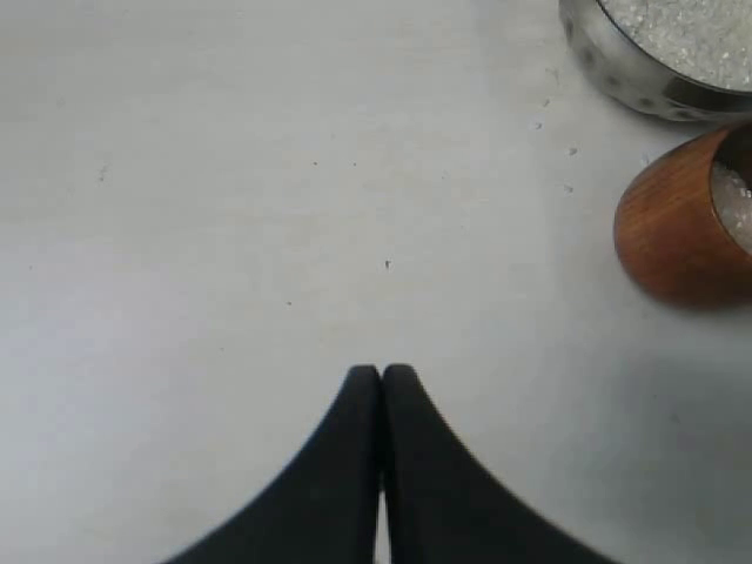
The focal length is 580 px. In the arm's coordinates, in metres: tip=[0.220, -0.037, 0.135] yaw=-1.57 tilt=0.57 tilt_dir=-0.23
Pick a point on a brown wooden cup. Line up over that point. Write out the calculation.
Brown wooden cup: pixel (677, 249)
Going straight down, the gripper lands at: (330, 389)
Offset right in the picture ≈ 0.133 m
Offset up in the picture ≈ 0.056 m
Picture right, in the arm's axes = (cos(yaw), sin(yaw)) = (cos(-1.57), sin(-1.57)) = (0.001, -1.000)
Picture up, in the arm's axes = (-sin(yaw), cos(yaw)) = (1.000, 0.001)
Move = offset right · picture right + offset up · picture up = 0.133 · (0.001, -1.000) + 0.056 · (1.000, 0.001) = (0.056, -0.133) m
Target = tip + move = (0.220, -0.037) + (0.056, -0.133) = (0.276, -0.170) m
Length of the move = √(0.056² + (-0.133)²) = 0.144 m
Lined up to begin with (within 0.02 m)? 0.144 ≥ 0.02, so no
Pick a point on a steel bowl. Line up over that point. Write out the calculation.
Steel bowl: pixel (630, 75)
Going straight down, the gripper lands at: (330, 389)
Offset right in the picture ≈ 0.126 m
Offset up in the picture ≈ 0.136 m
Picture right, in the arm's axes = (cos(yaw), sin(yaw)) = (cos(-1.57), sin(-1.57)) = (0.001, -1.000)
Picture up, in the arm's axes = (-sin(yaw), cos(yaw)) = (1.000, 0.001)
Move = offset right · picture right + offset up · picture up = 0.126 · (0.001, -1.000) + 0.136 · (1.000, 0.001) = (0.136, -0.126) m
Target = tip + move = (0.220, -0.037) + (0.136, -0.126) = (0.356, -0.163) m
Length of the move = √(0.136² + (-0.126)²) = 0.185 m
Lined up to begin with (within 0.02 m)? 0.185 ≥ 0.02, so no
